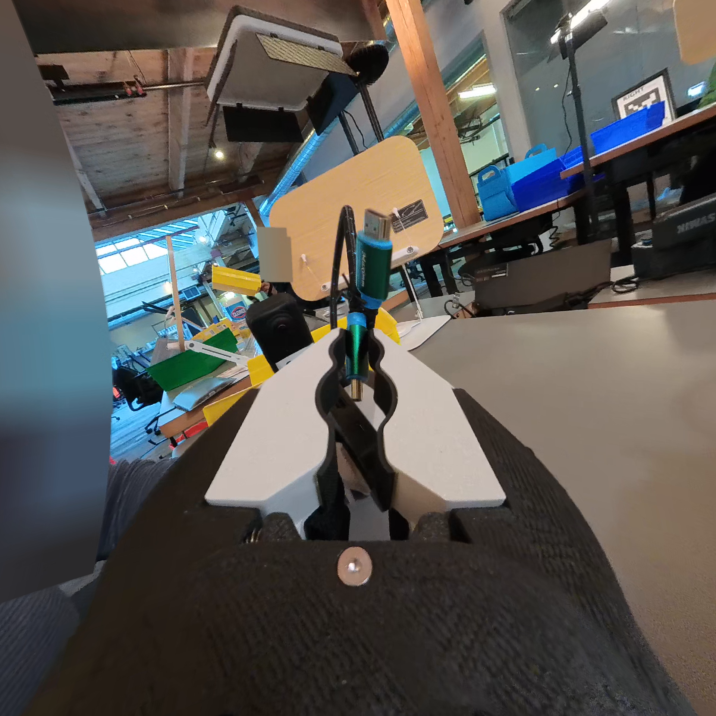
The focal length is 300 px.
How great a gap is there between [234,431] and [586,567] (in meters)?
0.081

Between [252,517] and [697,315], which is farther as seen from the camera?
[697,315]

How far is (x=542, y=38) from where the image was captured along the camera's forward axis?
2867mm

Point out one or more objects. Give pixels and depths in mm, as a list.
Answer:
- green HDMI plug [357, 354]: 140 mm

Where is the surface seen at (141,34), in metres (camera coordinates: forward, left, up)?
(1.624, 1.170, 1.749)

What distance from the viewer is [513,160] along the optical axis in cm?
341.4

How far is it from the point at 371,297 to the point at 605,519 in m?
0.194

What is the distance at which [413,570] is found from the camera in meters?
0.049

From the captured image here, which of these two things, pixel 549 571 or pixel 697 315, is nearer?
pixel 549 571

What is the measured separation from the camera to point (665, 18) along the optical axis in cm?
231.4

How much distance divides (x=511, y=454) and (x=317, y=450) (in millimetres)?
48

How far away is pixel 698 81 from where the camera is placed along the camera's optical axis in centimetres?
228.7

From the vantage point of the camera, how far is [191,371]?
103.7 cm

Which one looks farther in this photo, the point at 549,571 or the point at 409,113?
the point at 409,113

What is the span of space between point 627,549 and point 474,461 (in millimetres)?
167

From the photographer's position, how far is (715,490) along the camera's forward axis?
0.559ft

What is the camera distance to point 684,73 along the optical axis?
7.634 feet

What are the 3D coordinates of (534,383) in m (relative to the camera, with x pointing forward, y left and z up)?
(0.326, -0.192, -0.028)
